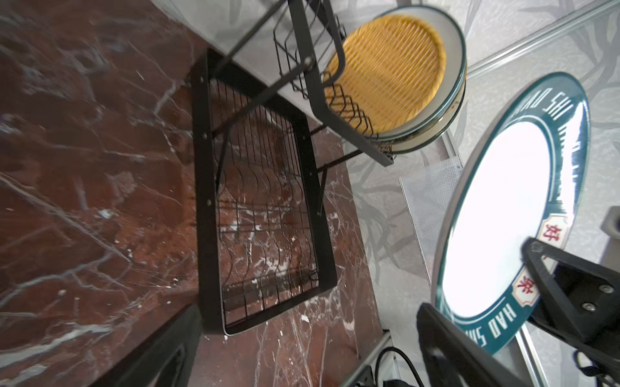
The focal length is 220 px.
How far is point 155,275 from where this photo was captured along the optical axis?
272 millimetres

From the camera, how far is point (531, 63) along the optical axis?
0.650 m

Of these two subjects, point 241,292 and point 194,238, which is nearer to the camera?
point 194,238

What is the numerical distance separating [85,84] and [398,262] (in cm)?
88.3

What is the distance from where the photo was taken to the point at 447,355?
0.242 feet

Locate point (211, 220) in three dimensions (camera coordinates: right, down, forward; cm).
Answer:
(-12.5, 3.4, 28.2)

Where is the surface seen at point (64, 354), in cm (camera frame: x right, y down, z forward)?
(-22.5, 14.0, 19.9)

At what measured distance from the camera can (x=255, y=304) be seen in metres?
0.377

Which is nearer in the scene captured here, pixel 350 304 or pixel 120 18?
pixel 120 18

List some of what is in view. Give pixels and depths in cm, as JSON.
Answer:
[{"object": "plate", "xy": [503, 208], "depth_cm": 17.9}]

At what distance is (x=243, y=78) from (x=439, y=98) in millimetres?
350

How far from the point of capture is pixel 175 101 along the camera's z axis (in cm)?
36.1

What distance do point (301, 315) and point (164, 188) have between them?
0.345 metres

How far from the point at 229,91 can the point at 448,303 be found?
0.504 metres

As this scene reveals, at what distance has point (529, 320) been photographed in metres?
0.238

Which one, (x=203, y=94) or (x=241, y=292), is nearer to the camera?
(x=203, y=94)

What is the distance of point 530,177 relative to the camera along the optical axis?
18.2cm

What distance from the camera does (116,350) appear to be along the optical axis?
0.744 ft
